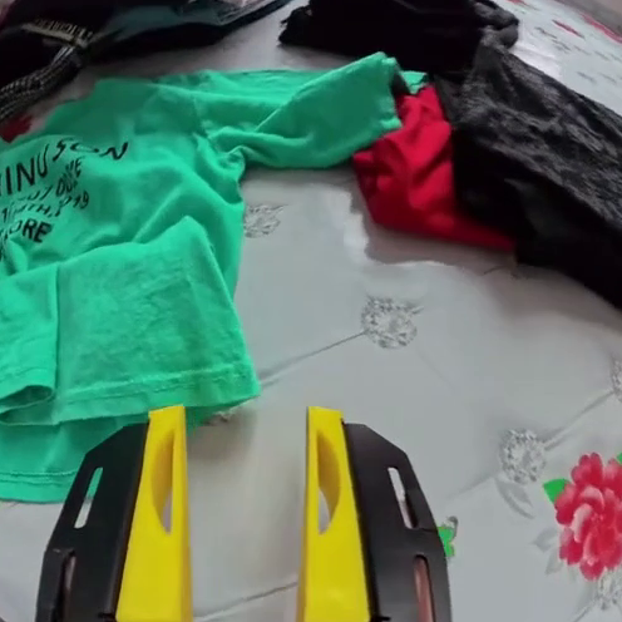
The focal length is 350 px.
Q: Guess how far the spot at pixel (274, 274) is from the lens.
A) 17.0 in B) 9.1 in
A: B
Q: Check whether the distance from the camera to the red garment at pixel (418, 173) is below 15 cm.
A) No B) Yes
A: A
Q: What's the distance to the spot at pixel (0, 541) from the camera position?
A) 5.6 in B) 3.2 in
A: A
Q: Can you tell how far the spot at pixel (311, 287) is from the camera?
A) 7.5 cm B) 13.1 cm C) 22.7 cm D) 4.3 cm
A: C
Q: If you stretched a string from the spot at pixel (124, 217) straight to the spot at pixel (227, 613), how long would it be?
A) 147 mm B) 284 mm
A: B
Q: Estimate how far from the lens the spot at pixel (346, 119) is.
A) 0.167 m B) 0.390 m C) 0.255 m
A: C
